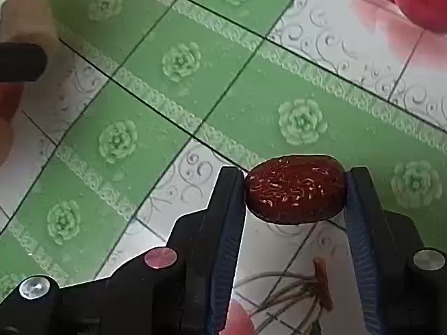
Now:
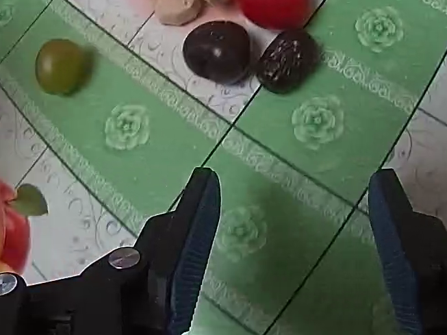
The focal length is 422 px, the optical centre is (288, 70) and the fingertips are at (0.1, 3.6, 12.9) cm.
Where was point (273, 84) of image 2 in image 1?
out of view
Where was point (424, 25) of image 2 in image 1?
out of view
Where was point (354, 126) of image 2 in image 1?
out of view
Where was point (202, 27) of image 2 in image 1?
out of view
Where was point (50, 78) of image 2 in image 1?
out of view
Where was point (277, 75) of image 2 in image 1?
out of view
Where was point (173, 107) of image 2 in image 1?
out of view
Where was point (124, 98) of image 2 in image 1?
out of view
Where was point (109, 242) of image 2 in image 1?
[83, 83]
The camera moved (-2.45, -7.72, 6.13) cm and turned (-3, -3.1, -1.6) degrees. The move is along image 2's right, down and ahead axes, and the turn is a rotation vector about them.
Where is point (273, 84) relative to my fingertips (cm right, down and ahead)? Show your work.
Same point in image 1: out of view, so can't triangulate
Estimated depth ≈ 16.4 cm
Right of the camera = (x − centre x) × depth ÷ focal length = (273 − 288) × 16.4 ÷ 422 = -0.6 cm
Down from the camera = (y − centre y) × depth ÷ focal length = (84 − 70) × 16.4 ÷ 422 = 0.5 cm
Offset = (right, down, depth) − fingertips = (-0.6, 0.5, 16.4) − (0.1, 3.6, 12.9) = (-0.7, -3.1, 3.5) cm
Between the fingers? no
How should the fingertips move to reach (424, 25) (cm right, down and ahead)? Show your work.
Same point in image 1: out of view, so can't triangulate
Estimated depth ≈ 17.7 cm
Right of the camera ≈ 5.9 cm
Down from the camera ≈ -2.0 cm
Offset = (right, down, depth) − fingertips = (5.9, -2.0, 17.7) − (0.1, 3.6, 12.9) = (5.8, -5.6, 4.8) cm
Between the fingers? no
